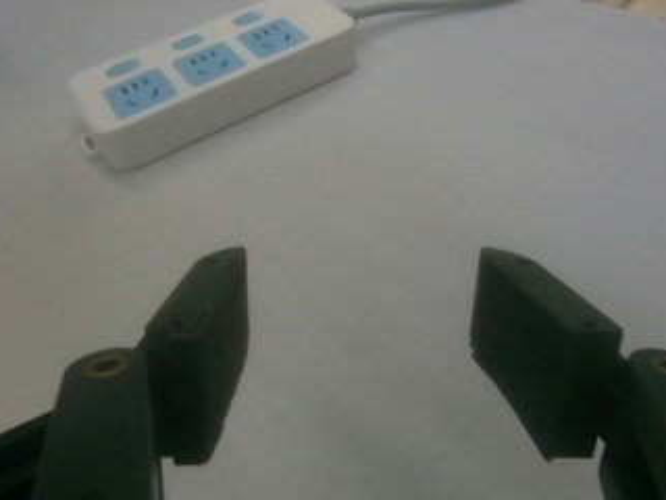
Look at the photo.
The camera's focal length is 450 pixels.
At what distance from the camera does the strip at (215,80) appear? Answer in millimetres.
It's 243 millimeters away.
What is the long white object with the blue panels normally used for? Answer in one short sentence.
It is used to plug several electrical devices into one power supply.
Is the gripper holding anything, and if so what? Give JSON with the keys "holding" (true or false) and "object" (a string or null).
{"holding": false, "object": null}
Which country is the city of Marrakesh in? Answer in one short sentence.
Marrakesh is in Morocco.
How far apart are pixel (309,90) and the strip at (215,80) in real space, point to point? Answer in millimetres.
The distance is about 63 millimeters.
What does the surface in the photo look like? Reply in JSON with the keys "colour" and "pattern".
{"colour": "white or light grey", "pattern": "plain"}
